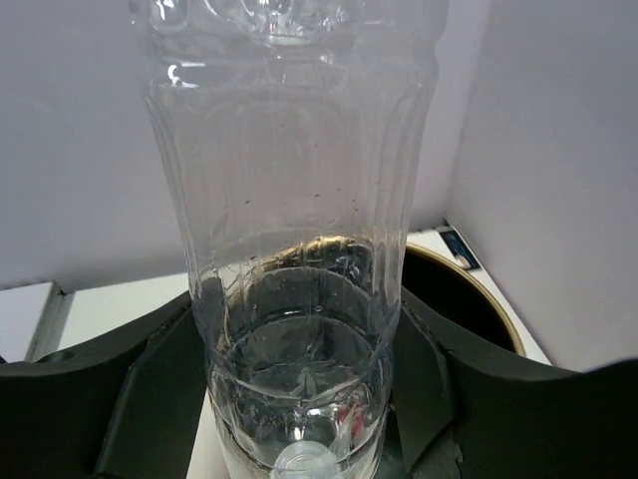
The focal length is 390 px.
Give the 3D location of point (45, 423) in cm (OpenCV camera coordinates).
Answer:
(-3.9, 2.5, 5.5)

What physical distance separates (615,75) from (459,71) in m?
0.24

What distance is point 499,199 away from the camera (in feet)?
1.97

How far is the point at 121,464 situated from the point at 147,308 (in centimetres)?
61.5

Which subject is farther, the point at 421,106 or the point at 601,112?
the point at 421,106

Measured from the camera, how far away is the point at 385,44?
0.49m

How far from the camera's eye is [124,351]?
0.261 ft

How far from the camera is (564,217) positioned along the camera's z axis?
478mm

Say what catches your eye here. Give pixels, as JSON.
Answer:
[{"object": "clear ribbed plastic bottle", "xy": [300, 200]}]

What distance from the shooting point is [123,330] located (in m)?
0.09

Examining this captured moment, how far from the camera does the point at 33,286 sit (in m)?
0.67

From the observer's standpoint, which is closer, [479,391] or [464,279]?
[479,391]

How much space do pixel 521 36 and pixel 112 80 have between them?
0.53 m

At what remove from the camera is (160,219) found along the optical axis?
2.133 feet

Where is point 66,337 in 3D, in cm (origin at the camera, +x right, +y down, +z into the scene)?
(-39.4, 14.4, 60.1)

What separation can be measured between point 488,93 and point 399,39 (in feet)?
0.56

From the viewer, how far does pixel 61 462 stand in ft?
0.20

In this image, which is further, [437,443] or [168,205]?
[168,205]
